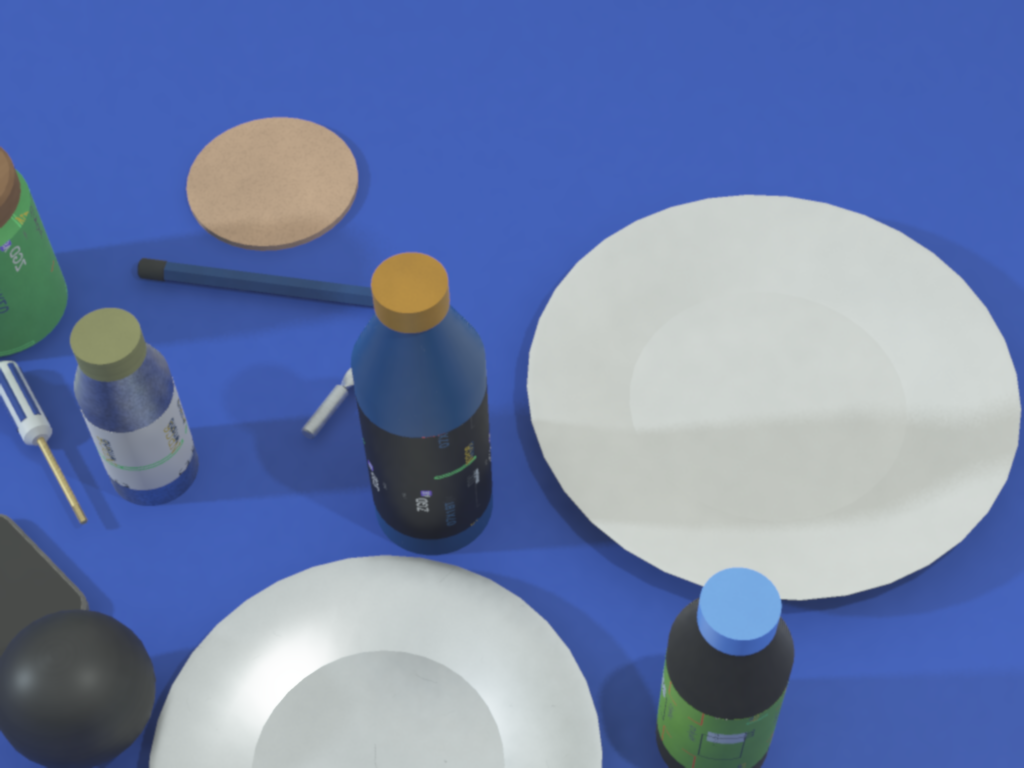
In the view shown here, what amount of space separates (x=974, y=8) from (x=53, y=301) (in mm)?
549

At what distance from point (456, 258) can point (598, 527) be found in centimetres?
18.9

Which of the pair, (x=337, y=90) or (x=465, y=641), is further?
(x=337, y=90)

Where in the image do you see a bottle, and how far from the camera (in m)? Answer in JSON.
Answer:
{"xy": [132, 409], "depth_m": 0.717}

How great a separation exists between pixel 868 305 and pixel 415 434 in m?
0.28

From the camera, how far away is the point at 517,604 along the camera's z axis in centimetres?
72.9

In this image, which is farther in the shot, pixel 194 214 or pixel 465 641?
pixel 194 214

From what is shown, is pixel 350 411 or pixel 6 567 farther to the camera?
pixel 350 411

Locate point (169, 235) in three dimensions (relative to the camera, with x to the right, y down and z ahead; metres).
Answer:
(-0.182, -0.079, 0.875)

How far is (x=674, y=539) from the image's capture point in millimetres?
748

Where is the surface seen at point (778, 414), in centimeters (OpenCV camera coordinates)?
(12.9, 1.5, 79.9)

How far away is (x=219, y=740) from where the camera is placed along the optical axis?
70.2 cm

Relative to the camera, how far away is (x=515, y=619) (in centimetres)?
72.6

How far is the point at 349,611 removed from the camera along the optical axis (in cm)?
73.4

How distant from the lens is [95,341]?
0.70 meters

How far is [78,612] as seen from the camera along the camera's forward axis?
2.255 feet

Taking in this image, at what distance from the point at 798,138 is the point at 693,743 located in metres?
0.38

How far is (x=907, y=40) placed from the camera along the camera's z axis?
3.111 feet
